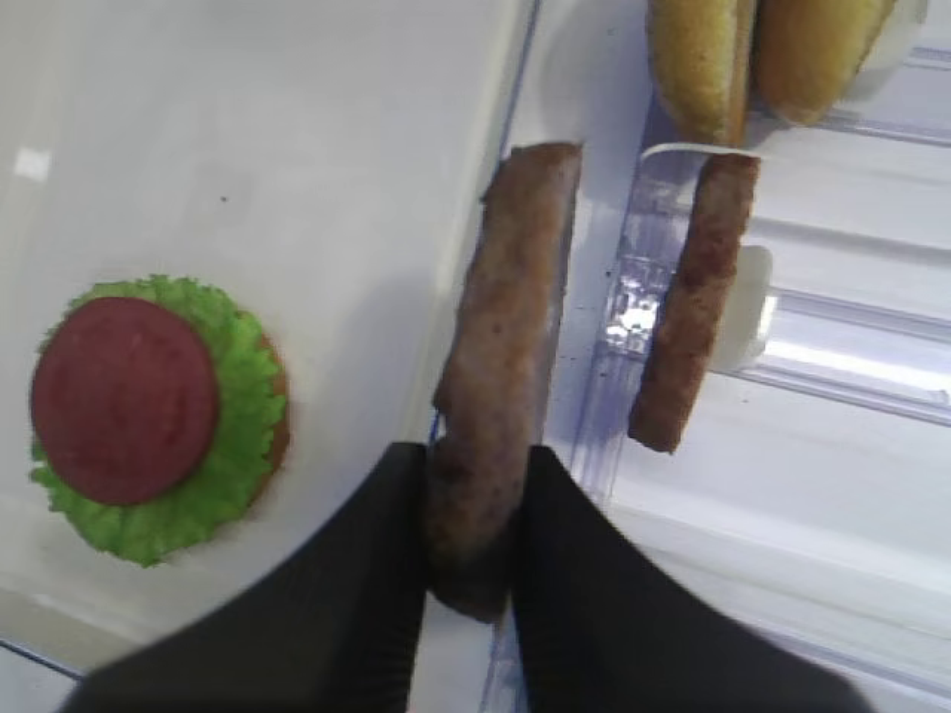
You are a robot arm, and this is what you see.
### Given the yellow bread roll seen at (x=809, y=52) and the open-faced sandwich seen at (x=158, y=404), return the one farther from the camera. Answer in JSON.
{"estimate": "open-faced sandwich"}

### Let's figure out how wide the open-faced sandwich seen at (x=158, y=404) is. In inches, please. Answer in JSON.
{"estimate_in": 4.1}

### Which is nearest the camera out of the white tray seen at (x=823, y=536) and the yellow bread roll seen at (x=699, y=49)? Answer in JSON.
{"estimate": "yellow bread roll"}

